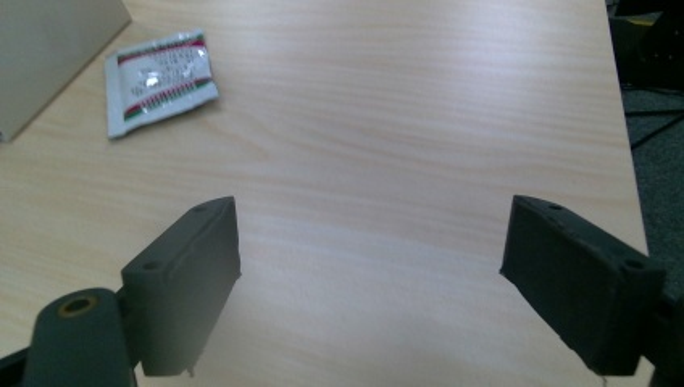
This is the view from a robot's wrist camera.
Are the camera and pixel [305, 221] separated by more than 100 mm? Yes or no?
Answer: Yes
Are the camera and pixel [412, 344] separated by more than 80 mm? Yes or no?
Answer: Yes
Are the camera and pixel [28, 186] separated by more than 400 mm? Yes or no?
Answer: No
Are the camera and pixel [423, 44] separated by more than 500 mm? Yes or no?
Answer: No
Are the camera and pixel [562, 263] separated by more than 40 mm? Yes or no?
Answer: Yes
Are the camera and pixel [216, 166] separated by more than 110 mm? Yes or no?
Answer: Yes
